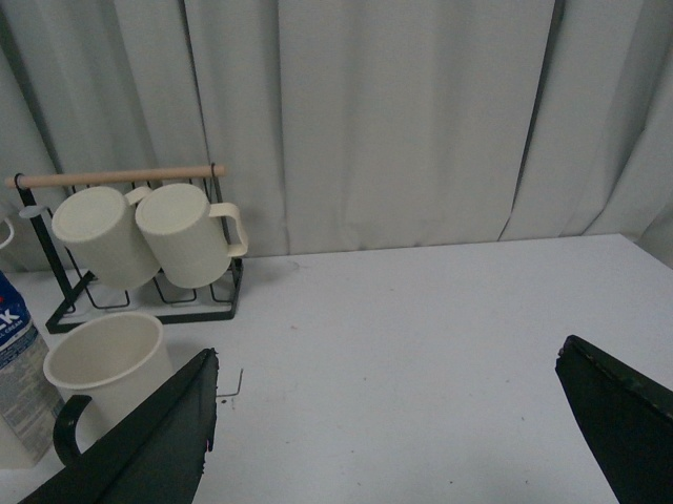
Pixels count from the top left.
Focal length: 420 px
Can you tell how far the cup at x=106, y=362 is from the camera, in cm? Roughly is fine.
40 centimetres
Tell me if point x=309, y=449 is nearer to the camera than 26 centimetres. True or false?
false
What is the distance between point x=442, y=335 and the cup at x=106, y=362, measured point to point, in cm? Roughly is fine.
36 centimetres
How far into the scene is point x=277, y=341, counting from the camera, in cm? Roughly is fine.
49 centimetres
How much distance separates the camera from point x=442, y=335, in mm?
491 millimetres
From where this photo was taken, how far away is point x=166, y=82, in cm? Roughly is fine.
47 centimetres
